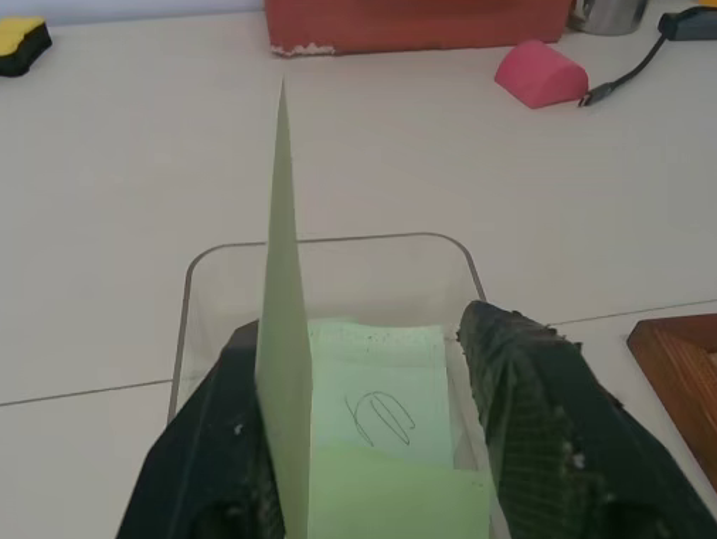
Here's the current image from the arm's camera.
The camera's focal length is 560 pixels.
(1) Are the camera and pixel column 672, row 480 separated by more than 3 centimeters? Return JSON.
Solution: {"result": true}
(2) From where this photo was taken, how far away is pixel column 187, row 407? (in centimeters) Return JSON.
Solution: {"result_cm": 6.9}
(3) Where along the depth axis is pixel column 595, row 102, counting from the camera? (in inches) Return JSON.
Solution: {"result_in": 17.9}
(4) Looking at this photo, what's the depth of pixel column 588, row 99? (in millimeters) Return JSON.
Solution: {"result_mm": 445}
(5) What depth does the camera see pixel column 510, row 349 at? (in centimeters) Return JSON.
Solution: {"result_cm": 7.9}
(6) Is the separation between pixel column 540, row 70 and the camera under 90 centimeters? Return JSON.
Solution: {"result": true}
